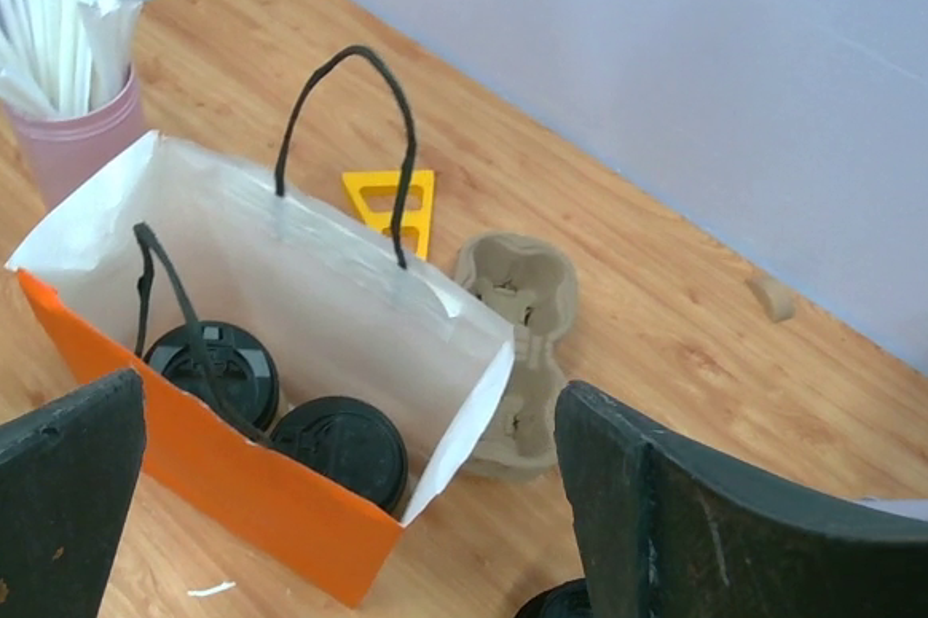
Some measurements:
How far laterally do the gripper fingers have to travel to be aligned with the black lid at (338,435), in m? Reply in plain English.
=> Measured sideways from the fingers, the position of the black lid at (338,435) is 0.018m left.
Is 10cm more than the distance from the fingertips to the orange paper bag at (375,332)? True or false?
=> False
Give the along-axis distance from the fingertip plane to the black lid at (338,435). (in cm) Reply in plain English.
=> The along-axis distance from the fingertips to the black lid at (338,435) works out to 12.9cm.
